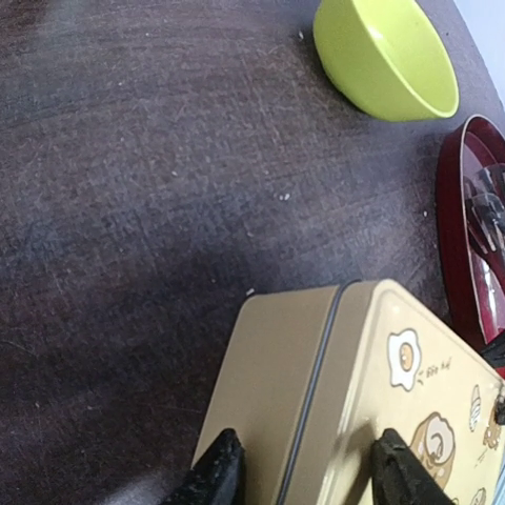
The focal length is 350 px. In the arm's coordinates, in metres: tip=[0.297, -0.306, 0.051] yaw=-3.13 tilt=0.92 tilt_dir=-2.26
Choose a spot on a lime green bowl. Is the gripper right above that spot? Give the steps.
Lime green bowl: pixel (380, 47)
Where the gripper would land: (307, 446)
Offset right in the picture ≈ 0.037 m
Offset up in the picture ≈ 0.164 m
Picture right, in the arm's axes = (cos(yaw), sin(yaw)) = (cos(-3.13), sin(-3.13)) = (-1.000, -0.012)
Picture up, in the arm's axes = (-sin(yaw), cos(yaw)) = (0.012, -1.000)
Move = offset right × picture right + offset up × picture up = 0.037 × (-1.000, -0.012) + 0.164 × (0.012, -1.000) = (-0.035, -0.164) m
Target = tip + move = (0.297, -0.306) + (-0.035, -0.164) = (0.262, -0.470) m
Distance to move = √((-0.035)² + (-0.164)²) = 0.168 m
Lined up (within 0.02 m)? 0.168 ≥ 0.02, so no
